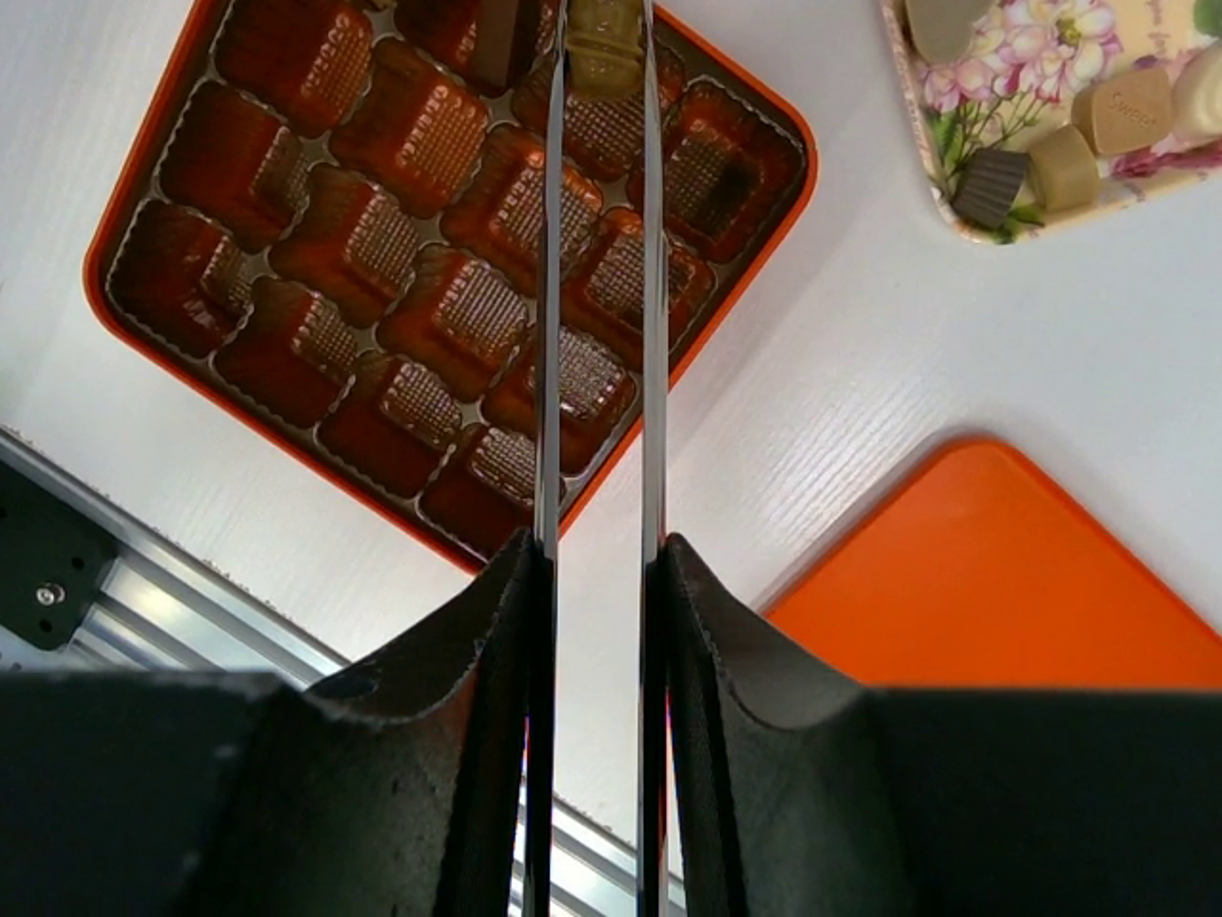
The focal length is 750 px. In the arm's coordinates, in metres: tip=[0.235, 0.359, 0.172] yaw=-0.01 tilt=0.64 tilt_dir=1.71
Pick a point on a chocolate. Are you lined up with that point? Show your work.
Chocolate: pixel (995, 172)
Going straight down, the gripper lands at: (637, 441)
Offset right in the picture ~ 0.113 m
Offset up in the picture ~ 0.087 m
Picture right, in the arm's axes = (cos(yaw), sin(yaw)) = (cos(-0.01), sin(-0.01)) = (1.000, -0.010)
Picture up, in the arm's axes = (-sin(yaw), cos(yaw)) = (0.010, 1.000)
Move = offset right * picture right + offset up * picture up = 0.113 * (1.000, -0.010) + 0.087 * (0.010, 1.000) = (0.114, 0.086) m
Target = tip + move = (0.235, 0.359) + (0.114, 0.086) = (0.349, 0.445) m
Length of the move = sqrt(0.114**2 + 0.086**2) = 0.143 m
Lined up (within 0.02 m)? 0.143 >= 0.02, so no
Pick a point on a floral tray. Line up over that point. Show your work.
Floral tray: pixel (1037, 52)
Going straight down, the gripper lands at: (637, 441)
Offset right in the picture ~ 0.127 m
Offset up in the picture ~ 0.127 m
Picture right, in the arm's axes = (cos(yaw), sin(yaw)) = (cos(-0.01), sin(-0.01)) = (1.000, -0.010)
Picture up, in the arm's axes = (-sin(yaw), cos(yaw)) = (0.010, 1.000)
Move = offset right * picture right + offset up * picture up = 0.127 * (1.000, -0.010) + 0.127 * (0.010, 1.000) = (0.128, 0.126) m
Target = tip + move = (0.235, 0.359) + (0.128, 0.126) = (0.363, 0.485) m
Length of the move = sqrt(0.128**2 + 0.126**2) = 0.180 m
Already lined up (within 0.02 m)? 0.180 >= 0.02, so no
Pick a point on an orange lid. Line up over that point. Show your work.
Orange lid: pixel (978, 581)
Going straight down, the gripper lands at: (637, 441)
Offset right in the picture ~ 0.135 m
Offset up in the picture ~ -0.065 m
Picture right, in the arm's axes = (cos(yaw), sin(yaw)) = (cos(-0.01), sin(-0.01)) = (1.000, -0.010)
Picture up, in the arm's axes = (-sin(yaw), cos(yaw)) = (0.010, 1.000)
Move = offset right * picture right + offset up * picture up = 0.135 * (1.000, -0.010) + (-0.065) * (0.010, 1.000) = (0.134, -0.066) m
Target = tip + move = (0.235, 0.359) + (0.134, -0.066) = (0.369, 0.293) m
Length of the move = sqrt(0.134**2 + (-0.066)**2) = 0.149 m
Already lined up (within 0.02 m)? 0.149 >= 0.02, so no
